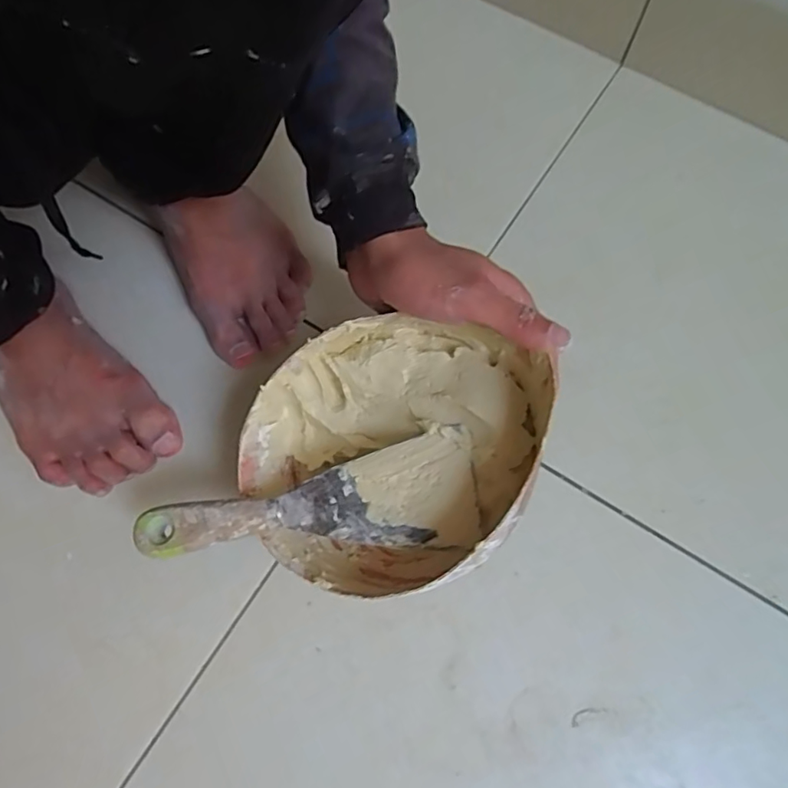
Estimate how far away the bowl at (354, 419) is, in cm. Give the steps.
Opposite edges: (237, 457), (542, 457)
True size parallel to the image plane ≈ 19.2 cm
Size in pixels = 542 - 237 = 305 px
Focal length ≈ 580 px
Depth = focal length * true size / size in pixels = 580 * 19.2 / 305 = 36.5 cm
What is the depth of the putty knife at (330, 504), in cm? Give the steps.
Opposite edges: (134, 524), (480, 515)
True size parallel to the image plane ≈ 20.3 cm
Size in pixels = sqrt((480 - 134)^2 + (524 - 515)^2) = 346 px
Depth = focal length * true size / size in pixels = 580 * 20.3 / 346 = 34.0 cm
